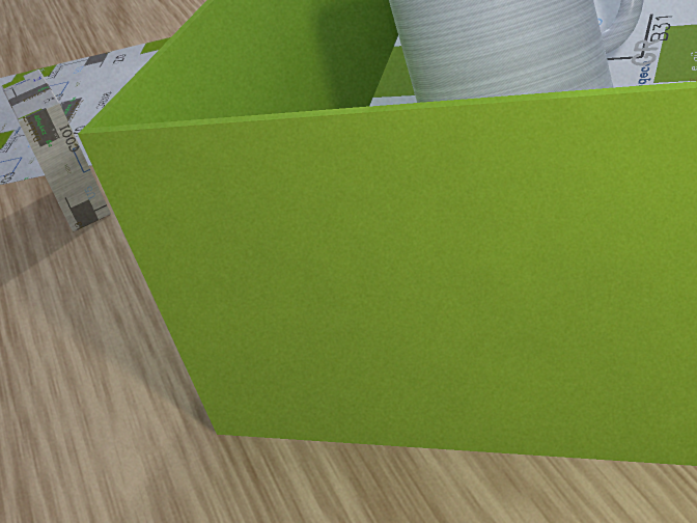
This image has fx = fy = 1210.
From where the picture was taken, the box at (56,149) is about 0.77 m away.
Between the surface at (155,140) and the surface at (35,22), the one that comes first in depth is the surface at (155,140).
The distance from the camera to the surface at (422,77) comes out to 0.51 m.
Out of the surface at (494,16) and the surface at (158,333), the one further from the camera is the surface at (158,333).
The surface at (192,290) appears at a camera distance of 0.53 m.
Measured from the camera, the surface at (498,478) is 0.51 m away.
